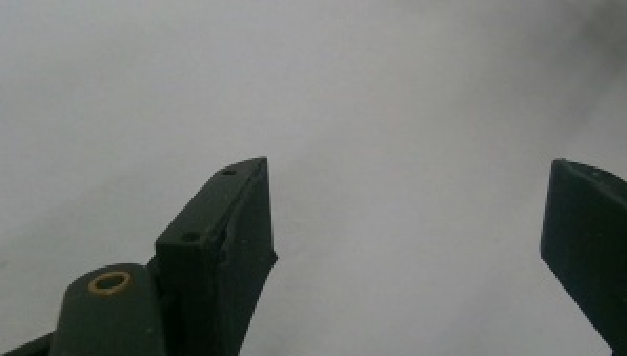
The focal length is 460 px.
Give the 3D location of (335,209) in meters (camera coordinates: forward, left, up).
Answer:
(0.180, -0.009, -0.012)

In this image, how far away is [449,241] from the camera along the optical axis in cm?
18.7

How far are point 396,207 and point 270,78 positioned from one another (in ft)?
0.252

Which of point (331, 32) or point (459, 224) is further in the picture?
point (331, 32)

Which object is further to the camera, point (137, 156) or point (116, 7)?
point (116, 7)

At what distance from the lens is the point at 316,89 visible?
204 mm

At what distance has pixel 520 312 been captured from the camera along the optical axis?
18.0 centimetres

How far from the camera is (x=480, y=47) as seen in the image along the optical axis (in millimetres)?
253

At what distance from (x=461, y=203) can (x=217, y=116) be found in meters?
0.110

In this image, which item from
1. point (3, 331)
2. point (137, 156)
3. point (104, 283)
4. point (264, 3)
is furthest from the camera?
point (264, 3)

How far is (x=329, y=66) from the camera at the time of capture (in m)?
0.213

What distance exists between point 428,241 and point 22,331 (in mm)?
138

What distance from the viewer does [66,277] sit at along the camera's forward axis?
0.474 feet

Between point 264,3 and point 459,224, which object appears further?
point 264,3

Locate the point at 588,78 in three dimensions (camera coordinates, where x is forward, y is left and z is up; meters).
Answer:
(0.270, -0.173, 0.062)

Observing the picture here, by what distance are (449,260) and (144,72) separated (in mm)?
142

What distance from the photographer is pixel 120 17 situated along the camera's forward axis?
0.635 ft

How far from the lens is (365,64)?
0.220m

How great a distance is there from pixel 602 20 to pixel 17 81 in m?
0.349

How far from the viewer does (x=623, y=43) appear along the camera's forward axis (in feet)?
0.993

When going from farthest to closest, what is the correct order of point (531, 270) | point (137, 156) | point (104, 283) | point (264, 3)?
point (264, 3) → point (531, 270) → point (137, 156) → point (104, 283)

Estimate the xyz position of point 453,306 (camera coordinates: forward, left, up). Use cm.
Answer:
(17.4, -5.5, -5.0)

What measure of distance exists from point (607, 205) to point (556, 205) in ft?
0.062
